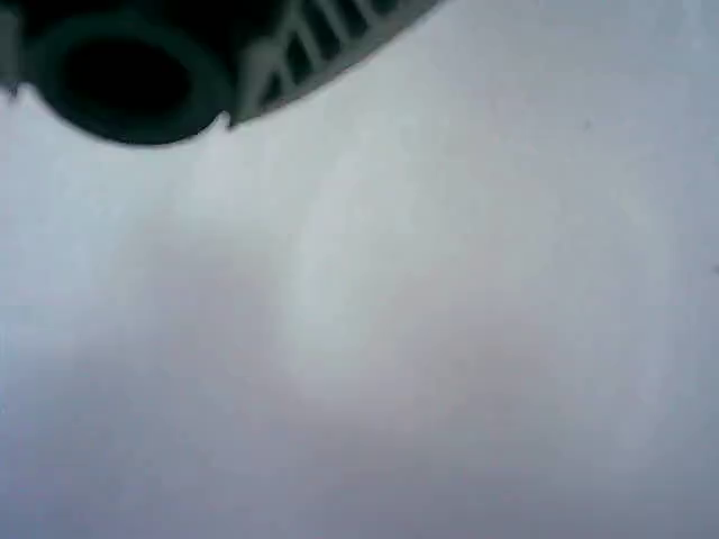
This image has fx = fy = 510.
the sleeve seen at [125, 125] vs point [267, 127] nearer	the sleeve seen at [125, 125]
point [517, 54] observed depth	5.9 inches
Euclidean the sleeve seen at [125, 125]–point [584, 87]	5.1 inches
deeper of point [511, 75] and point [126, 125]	point [511, 75]
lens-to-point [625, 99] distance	6.0 inches
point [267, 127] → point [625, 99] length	4.3 inches
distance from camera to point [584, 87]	6.0 inches
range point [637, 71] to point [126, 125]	5.5 inches
